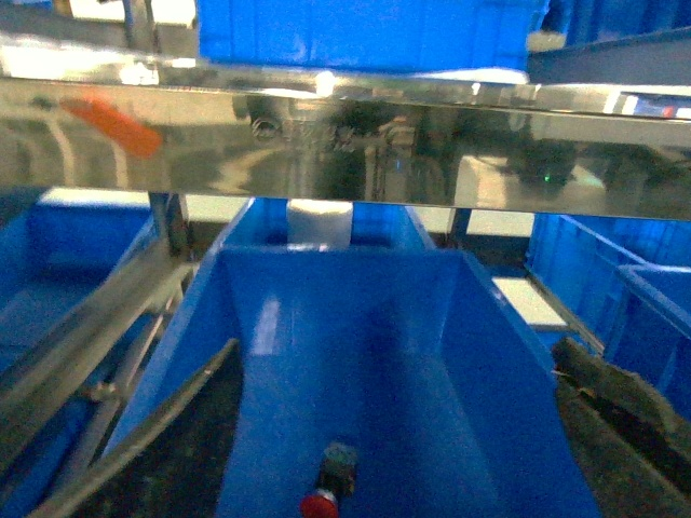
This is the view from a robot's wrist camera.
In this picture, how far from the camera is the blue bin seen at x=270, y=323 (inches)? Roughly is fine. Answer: 25
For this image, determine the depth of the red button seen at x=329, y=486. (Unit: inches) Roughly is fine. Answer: 17
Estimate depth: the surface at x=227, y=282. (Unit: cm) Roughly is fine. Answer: 59
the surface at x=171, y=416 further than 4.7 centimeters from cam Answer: yes
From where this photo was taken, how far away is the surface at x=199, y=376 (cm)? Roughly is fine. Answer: 9
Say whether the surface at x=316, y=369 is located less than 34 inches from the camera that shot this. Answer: yes
